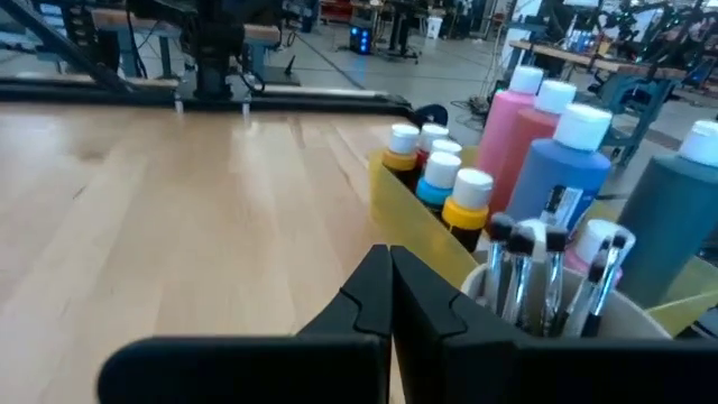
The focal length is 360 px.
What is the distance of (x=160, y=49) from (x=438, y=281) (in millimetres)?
3296

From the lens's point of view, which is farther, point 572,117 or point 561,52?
point 561,52

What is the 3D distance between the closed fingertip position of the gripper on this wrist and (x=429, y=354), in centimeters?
4.4

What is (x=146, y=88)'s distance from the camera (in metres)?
0.624

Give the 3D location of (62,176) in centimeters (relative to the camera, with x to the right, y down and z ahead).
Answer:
(-31.6, -2.4, 38.6)

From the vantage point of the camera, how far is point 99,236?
0.312 meters

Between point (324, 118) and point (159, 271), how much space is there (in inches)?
17.38

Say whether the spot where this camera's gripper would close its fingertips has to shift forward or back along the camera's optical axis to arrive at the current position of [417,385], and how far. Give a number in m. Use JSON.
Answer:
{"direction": "back", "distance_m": 0.034}

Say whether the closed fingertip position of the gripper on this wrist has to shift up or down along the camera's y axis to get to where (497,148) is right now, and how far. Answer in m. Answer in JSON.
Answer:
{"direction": "up", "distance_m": 0.072}

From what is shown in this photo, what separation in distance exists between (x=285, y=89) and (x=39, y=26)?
0.409m

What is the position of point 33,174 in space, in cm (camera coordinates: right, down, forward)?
(-34.4, -2.6, 38.3)

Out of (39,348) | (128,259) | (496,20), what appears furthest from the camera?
(496,20)

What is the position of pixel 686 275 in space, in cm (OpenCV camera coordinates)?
(23.6, 5.5, 26.0)

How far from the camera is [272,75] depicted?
2408 mm

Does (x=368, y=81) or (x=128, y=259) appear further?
(x=368, y=81)

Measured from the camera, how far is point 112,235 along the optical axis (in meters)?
0.316

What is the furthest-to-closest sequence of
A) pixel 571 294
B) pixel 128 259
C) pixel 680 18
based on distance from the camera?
pixel 680 18, pixel 128 259, pixel 571 294

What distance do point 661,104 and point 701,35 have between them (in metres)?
0.575

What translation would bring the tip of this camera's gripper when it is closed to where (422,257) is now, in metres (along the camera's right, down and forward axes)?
(0.043, 0.030, 0.194)

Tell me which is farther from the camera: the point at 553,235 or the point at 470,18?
the point at 470,18

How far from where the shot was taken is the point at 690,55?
116.67 inches

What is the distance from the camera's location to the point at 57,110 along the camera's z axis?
0.543m

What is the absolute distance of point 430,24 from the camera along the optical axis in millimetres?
5794

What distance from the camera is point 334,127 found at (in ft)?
2.068

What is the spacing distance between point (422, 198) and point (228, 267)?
17.1 cm

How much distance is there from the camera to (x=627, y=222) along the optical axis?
265 mm

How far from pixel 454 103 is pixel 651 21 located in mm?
1883
